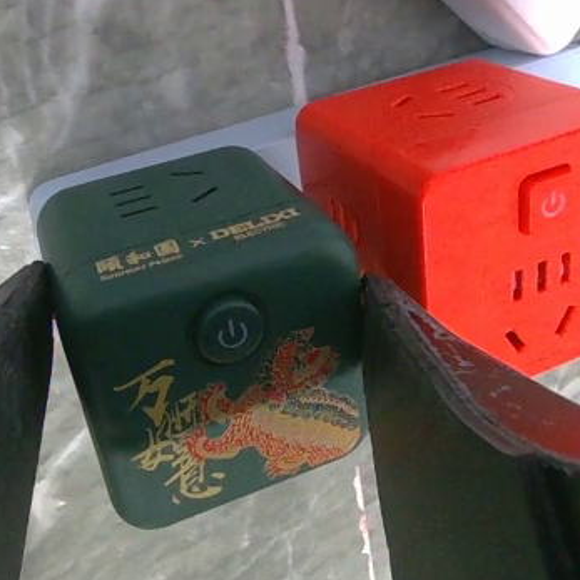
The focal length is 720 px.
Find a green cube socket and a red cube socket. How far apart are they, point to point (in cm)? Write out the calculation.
Green cube socket: at (204, 271), depth ≈ 12.5 cm
Red cube socket: at (475, 164), depth ≈ 13.8 cm
Difference in the image plane ≈ 5.4 cm
Depth difference = 13.8 − 12.5 = 1.3 cm
Distance = √(difference in the image plane² + depth difference²) = √(5.4² + 1.3²) = 5.6 cm
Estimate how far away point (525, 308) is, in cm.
15.4
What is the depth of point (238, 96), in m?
0.209
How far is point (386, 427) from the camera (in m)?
0.122
